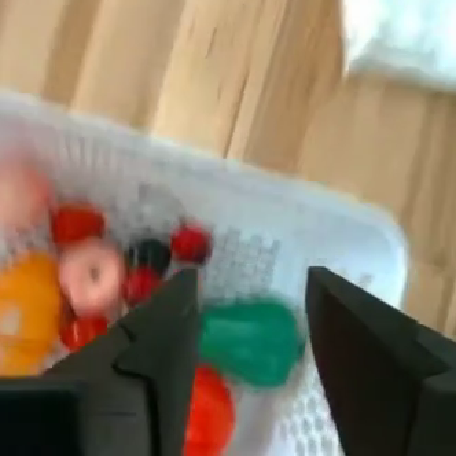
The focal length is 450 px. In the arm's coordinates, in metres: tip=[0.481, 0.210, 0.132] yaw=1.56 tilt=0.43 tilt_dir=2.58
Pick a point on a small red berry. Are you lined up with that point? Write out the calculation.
Small red berry: pixel (191, 238)
Where the gripper would land: (184, 252)
Gap right in the picture ≈ 0.003 m
Gap up in the picture ≈ 0.008 m
Picture right, in the arm's axes = (cos(yaw), sin(yaw)) = (cos(1.56), sin(1.56)) = (0.011, 1.000)
Picture up, in the arm's axes = (-sin(yaw), cos(yaw)) = (-1.000, 0.011)
Move = gap right · picture right + gap up · picture up = 0.003 · (0.011, 1.000) + 0.008 · (-1.000, 0.011) = (-0.008, 0.003) m
Goal = tip + move = (0.481, 0.210) + (-0.008, 0.003) = (0.473, 0.213) m
Distance to move = √((-0.008)² + 0.003²) = 0.009 m
Lined up (within 0.02 m)? 0.009 < 0.02, so yes
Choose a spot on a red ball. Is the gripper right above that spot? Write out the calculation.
Red ball: pixel (144, 278)
Where the gripper would land: (184, 252)
Gap right in the picture ≈ -0.022 m
Gap up in the picture ≈ -0.011 m
Picture right, in the arm's axes = (cos(yaw), sin(yaw)) = (cos(1.56), sin(1.56)) = (0.011, 1.000)
Picture up, in the arm's axes = (-sin(yaw), cos(yaw)) = (-1.000, 0.011)
Move = gap right · picture right + gap up · picture up = -0.022 · (0.011, 1.000) + (-0.011) · (-1.000, 0.011) = (0.011, -0.022) m
Goal = tip + move = (0.481, 0.210) + (0.011, -0.022) = (0.492, 0.188) m
Distance to move = √(0.011² + (-0.022)²) = 0.025 m
Lined up (within 0.02 m)? 0.025 ≥ 0.02, so no
